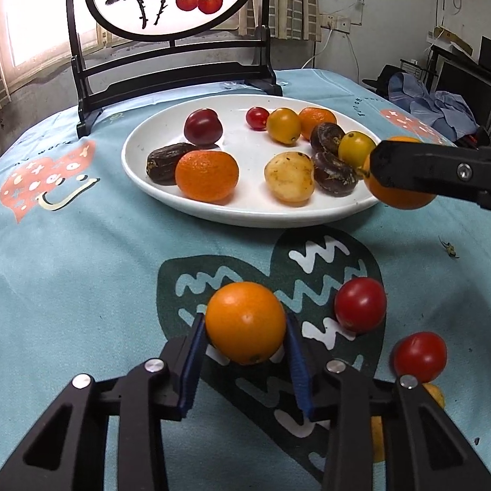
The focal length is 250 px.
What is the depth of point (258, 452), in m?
0.089
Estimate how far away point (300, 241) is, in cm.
16.5
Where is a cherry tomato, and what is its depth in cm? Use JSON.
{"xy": [360, 301], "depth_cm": 11.4}
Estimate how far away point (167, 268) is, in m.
0.150
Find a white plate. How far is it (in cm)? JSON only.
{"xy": [236, 143], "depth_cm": 24.5}
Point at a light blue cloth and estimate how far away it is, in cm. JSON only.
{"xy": [87, 286], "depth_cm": 14.0}
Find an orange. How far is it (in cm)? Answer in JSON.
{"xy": [245, 315], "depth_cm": 10.0}
